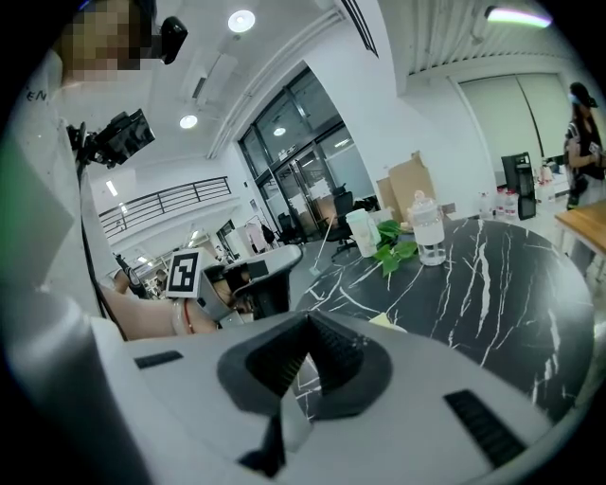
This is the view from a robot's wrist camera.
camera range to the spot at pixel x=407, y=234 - 0.53 m.
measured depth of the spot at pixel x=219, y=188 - 4.83 m.
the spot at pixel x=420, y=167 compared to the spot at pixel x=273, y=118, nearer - The spot at pixel x=420, y=167.
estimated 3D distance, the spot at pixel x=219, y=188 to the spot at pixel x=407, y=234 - 6.07 m.
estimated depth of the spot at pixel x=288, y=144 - 3.59 m.
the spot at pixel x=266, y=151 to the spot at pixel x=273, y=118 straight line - 1.01 m.
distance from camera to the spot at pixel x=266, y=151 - 4.02 m.
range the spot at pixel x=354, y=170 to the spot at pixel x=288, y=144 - 2.04 m.
